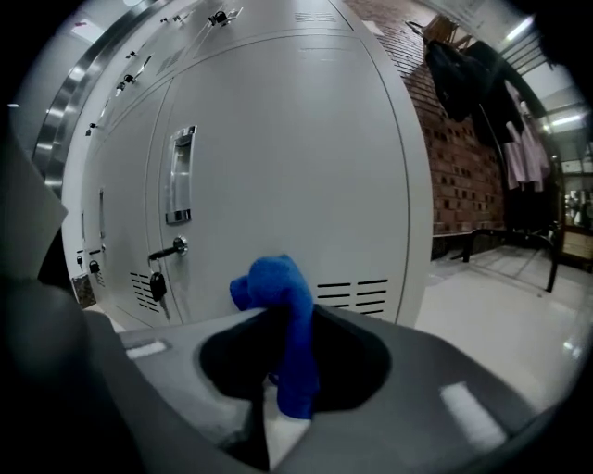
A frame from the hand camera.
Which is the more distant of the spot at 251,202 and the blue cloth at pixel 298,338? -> The spot at 251,202.
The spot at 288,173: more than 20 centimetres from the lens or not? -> No
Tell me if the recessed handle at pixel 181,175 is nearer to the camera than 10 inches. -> Yes
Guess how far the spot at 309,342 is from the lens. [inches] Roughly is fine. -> The spot at 309,342 sits about 4 inches away.
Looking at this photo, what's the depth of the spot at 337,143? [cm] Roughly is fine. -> I'd say 10 centimetres.
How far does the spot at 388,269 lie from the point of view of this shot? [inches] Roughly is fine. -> 4 inches, roughly.
